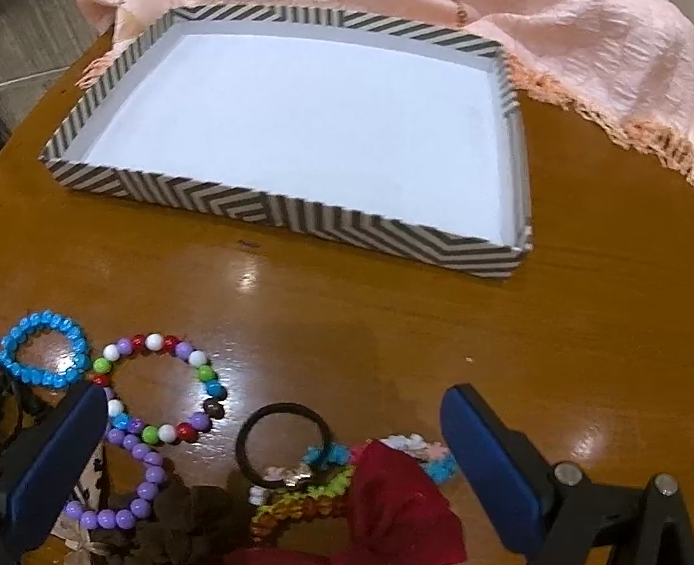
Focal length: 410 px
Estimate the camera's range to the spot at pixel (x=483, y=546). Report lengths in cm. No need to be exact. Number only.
16
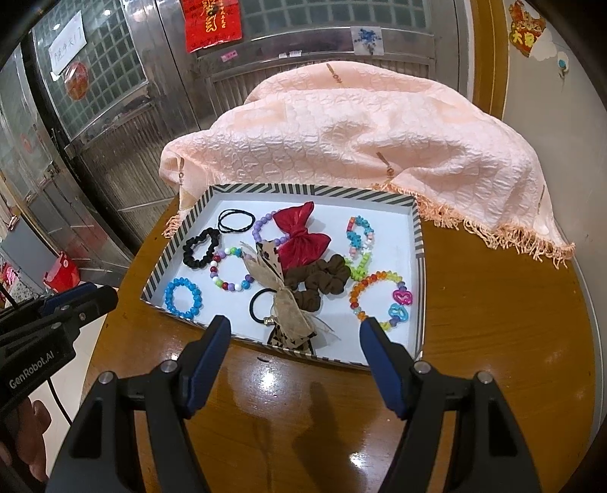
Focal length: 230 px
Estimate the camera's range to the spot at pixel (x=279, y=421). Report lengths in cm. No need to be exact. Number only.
18
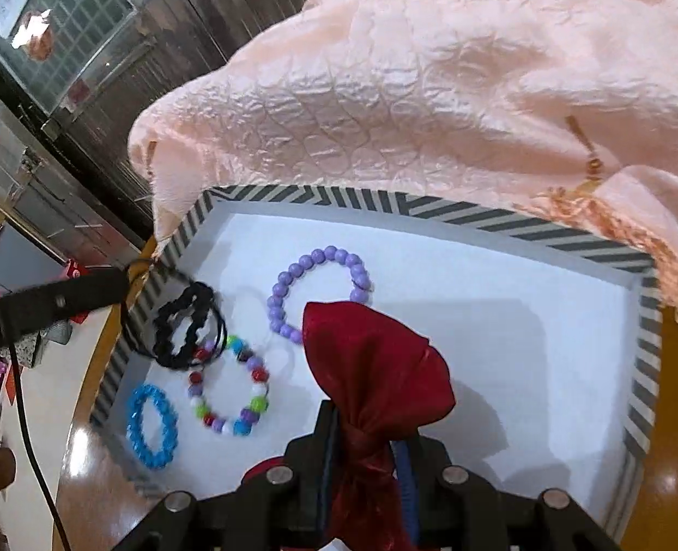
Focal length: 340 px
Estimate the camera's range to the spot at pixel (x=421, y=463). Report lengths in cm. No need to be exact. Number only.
8
